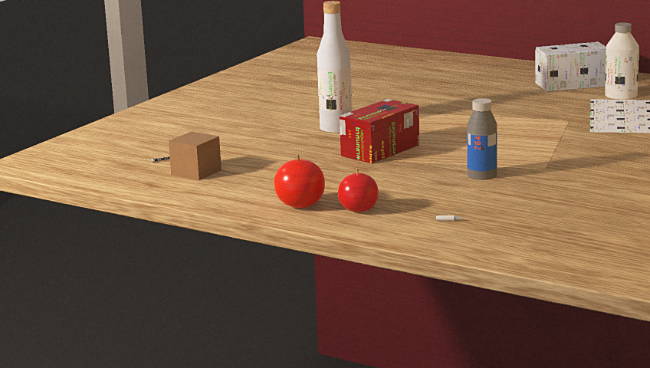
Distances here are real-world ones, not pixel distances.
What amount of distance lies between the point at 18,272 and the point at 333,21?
192.6 cm

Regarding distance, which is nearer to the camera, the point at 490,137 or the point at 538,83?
the point at 490,137

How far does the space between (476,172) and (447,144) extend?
19.3cm

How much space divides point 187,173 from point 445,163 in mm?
431

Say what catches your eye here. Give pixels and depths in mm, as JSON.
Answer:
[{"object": "bottle", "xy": [482, 142], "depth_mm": 2333}]

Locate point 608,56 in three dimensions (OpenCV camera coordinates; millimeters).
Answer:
(537, -241, 2754)

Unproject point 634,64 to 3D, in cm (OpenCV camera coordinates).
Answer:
(58.3, -22.6, 274.7)

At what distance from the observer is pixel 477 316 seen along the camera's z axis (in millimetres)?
3330

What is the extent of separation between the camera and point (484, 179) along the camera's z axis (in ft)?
7.724

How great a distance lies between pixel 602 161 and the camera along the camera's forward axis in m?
2.420

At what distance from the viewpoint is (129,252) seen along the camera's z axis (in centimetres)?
431.0

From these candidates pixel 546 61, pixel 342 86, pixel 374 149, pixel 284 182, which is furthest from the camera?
pixel 546 61

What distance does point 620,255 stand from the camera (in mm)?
2030

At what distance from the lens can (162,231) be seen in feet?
14.663

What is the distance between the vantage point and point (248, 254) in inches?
167.84

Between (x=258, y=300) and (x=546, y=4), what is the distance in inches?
52.04

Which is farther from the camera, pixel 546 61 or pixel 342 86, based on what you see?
pixel 546 61

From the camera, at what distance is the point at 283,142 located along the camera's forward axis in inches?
101.70
